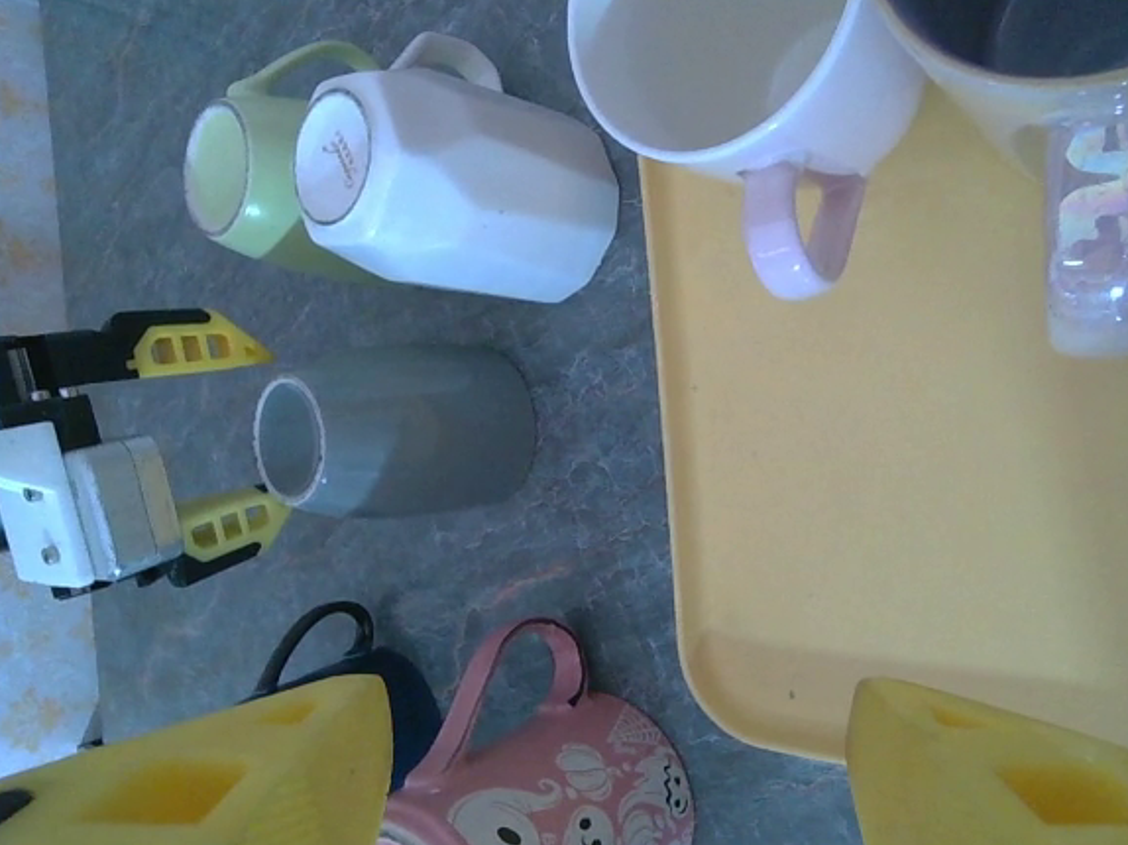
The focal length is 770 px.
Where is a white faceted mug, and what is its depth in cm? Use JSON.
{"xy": [439, 179], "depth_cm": 25.7}
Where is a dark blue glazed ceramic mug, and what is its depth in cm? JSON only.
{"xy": [411, 704], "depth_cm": 40.9}
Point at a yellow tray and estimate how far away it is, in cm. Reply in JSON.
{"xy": [918, 498], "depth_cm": 25.9}
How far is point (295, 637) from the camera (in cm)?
40.7
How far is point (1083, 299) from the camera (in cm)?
15.0
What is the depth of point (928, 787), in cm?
7.2
